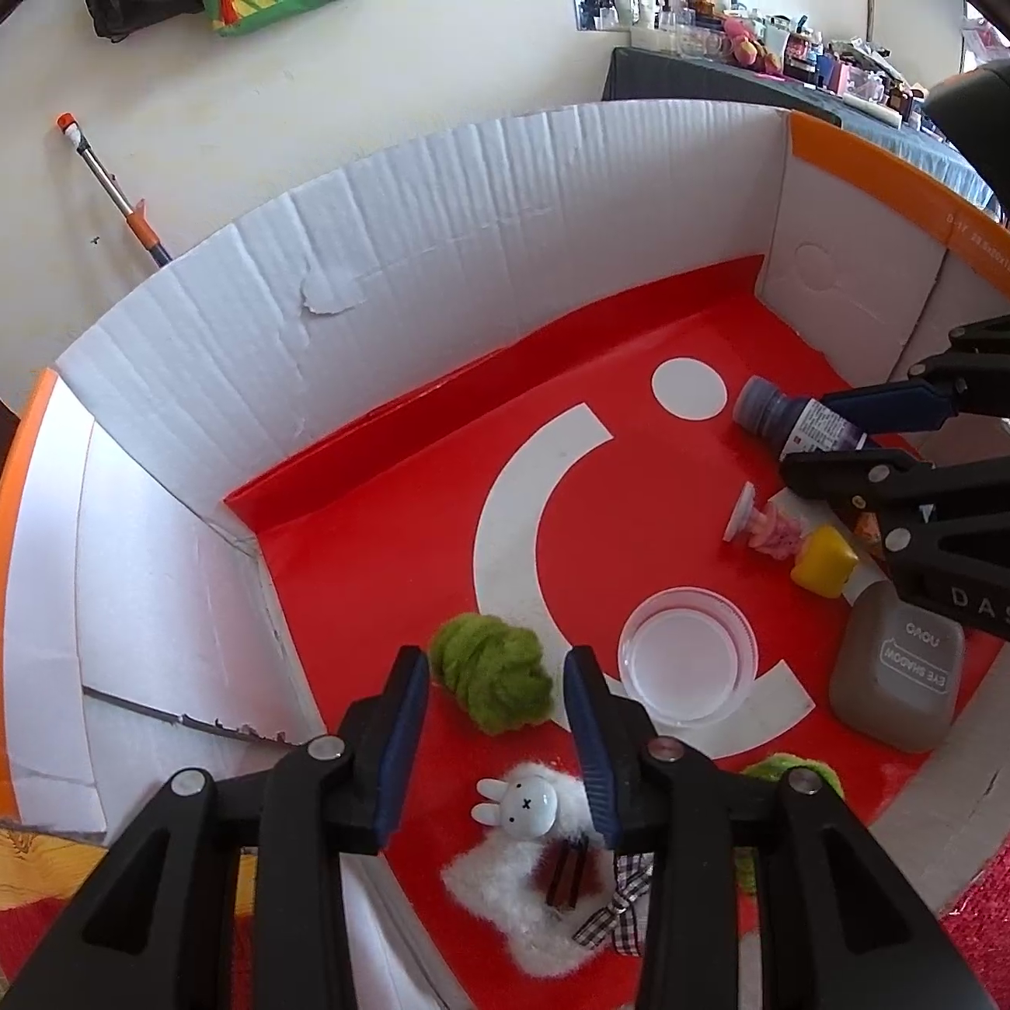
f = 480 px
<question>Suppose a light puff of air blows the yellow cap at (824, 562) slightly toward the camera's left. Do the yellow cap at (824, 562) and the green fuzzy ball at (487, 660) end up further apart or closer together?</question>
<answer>closer together</answer>
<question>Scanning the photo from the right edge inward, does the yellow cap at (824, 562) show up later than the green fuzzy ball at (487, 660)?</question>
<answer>no</answer>
